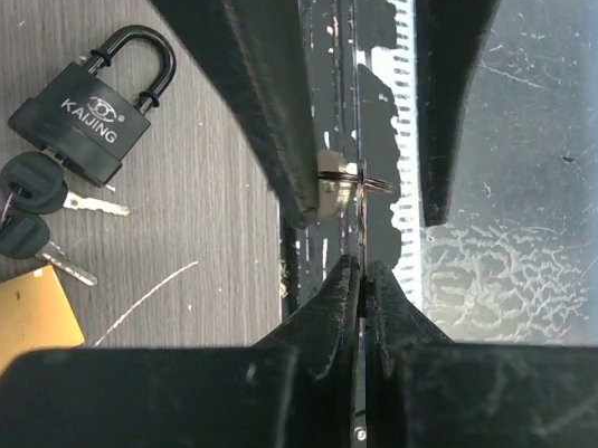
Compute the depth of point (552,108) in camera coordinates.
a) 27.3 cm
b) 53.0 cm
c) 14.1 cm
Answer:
b
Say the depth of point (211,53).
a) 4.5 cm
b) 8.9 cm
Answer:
b
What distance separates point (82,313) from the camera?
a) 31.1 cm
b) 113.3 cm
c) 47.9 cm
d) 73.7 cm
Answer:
a
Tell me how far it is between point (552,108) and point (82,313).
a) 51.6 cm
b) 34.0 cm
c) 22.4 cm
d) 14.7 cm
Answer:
a
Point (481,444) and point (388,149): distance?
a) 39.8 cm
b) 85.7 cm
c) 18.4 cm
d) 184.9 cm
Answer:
a
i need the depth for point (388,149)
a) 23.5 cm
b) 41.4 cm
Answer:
b
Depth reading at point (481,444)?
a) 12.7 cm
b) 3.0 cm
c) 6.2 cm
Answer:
b
